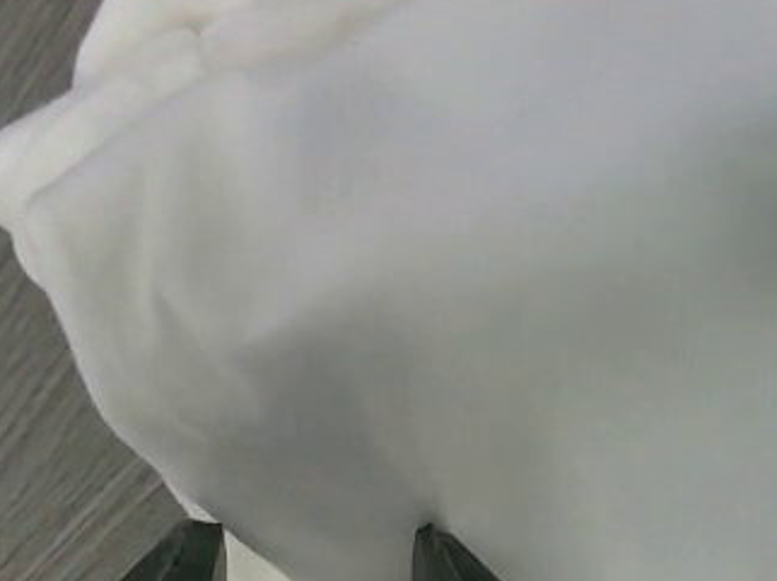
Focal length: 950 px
### Along the approach direction, how far must the gripper still advance to reach the white cloth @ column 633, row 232? A rough figure will do. Say it as you would aloud.
three centimetres

### Relative to the gripper, is the white cloth on the left?
no

